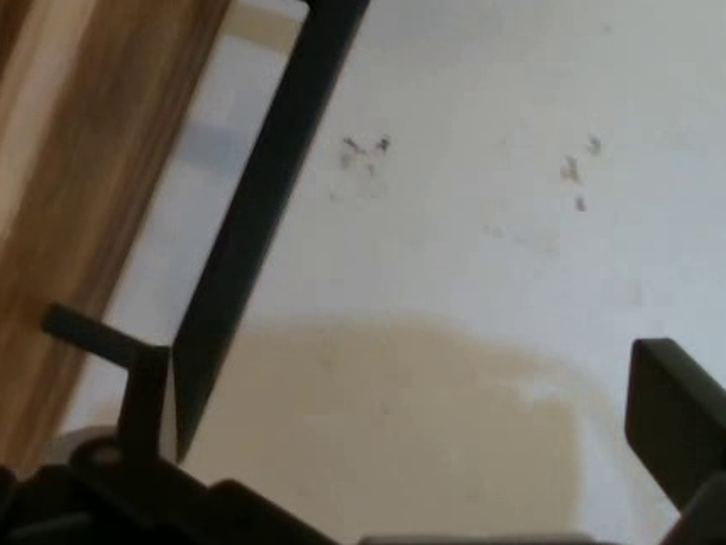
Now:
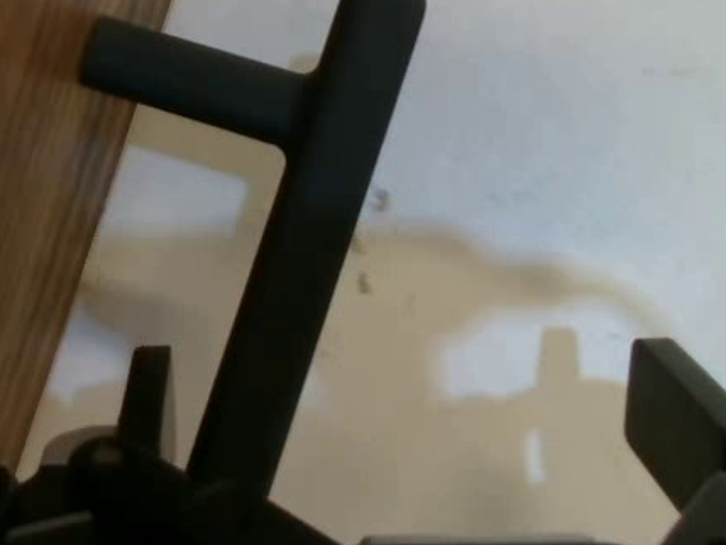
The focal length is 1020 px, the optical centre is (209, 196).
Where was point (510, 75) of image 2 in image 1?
[695, 62]
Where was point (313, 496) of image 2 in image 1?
[534, 346]
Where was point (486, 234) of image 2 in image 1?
[672, 171]
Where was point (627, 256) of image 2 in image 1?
out of view
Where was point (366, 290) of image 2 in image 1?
[581, 206]
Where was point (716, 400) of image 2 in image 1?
on the gripper
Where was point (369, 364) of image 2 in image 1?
[580, 257]
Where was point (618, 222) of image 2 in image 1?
out of view
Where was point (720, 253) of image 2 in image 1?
out of view
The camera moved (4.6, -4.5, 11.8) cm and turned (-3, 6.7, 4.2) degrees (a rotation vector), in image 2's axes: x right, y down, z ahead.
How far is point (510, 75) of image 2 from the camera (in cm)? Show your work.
In image 1: (695, 62)
Lens distortion: small
Without the rotation = (695, 62) rotated by (3, -6.7, -4.2) degrees = (547, -15)
Shift in y = -15 − 75 = -90 px
Pixels from centre = -15 − 196 = -211 px
Depth = (focal length × move down − pixels from centre × move ahead) / shift = (1020 × (-4.5) − (-211) × 11.8) / (-90) = (-4590 − (-2489.8)) / (-90) = -2100.2 / (-90) = 23.3 cm
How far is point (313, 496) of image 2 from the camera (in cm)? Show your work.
In image 1: (534, 346)
Lens distortion: small
Without the rotation = (534, 346) rotated by (3, -6.7, -4.2) degrees = (413, 269)
Shift in y = 269 − 496 = -227 px
Pixels from centre = 269 − 196 = 73 px
Depth = (focal length × move down − pixels from centre × move ahead) / shift = (1020 × (-4.5) − 73 × 11.8) / (-227) = (-4590 − 861.4) / (-227) = -5451.4 / (-227) = 24.0 cm
